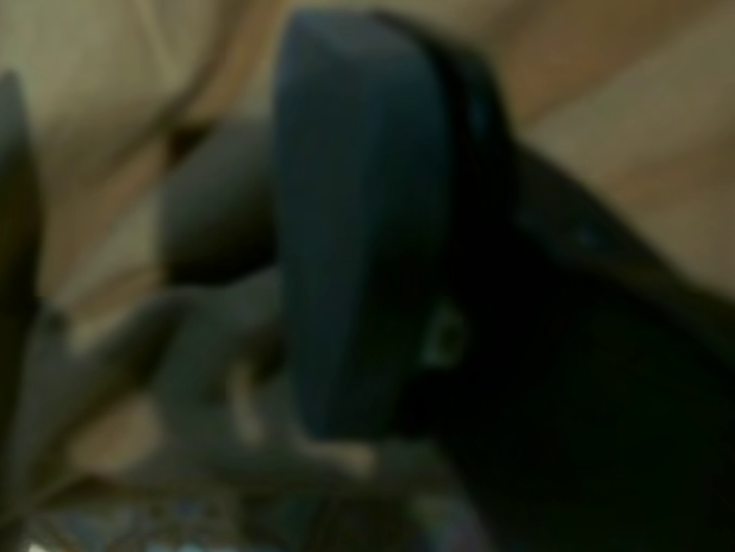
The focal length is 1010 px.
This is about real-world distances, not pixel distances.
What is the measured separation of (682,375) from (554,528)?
0.021 m

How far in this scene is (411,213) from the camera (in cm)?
8.4

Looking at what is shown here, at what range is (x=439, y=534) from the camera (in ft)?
0.669

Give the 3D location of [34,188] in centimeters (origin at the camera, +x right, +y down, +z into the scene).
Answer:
(-5.8, -1.5, 16.7)

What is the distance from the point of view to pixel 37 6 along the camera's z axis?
16.0 centimetres

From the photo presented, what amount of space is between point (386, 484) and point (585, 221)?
0.119 metres

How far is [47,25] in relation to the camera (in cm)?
16.0

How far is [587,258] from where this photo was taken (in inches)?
3.26

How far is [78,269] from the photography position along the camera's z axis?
0.569ft

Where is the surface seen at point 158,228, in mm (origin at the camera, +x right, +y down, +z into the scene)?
(-36, -8, 171)

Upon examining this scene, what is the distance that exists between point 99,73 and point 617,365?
0.359 ft

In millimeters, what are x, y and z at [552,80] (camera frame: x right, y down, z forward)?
(28, -32, 168)

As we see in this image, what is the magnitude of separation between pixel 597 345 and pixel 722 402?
0.038ft

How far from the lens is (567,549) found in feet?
0.288

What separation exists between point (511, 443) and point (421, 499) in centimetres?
11.3

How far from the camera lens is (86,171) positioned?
0.549ft

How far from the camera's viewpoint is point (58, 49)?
160 millimetres
